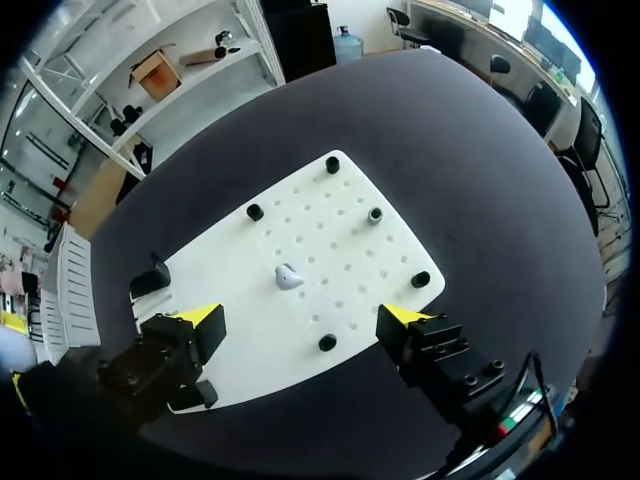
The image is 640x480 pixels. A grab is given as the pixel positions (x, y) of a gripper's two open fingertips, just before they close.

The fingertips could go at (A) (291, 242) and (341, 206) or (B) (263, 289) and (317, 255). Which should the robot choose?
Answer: B

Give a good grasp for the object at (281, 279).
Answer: [[281, 304], [305, 261]]

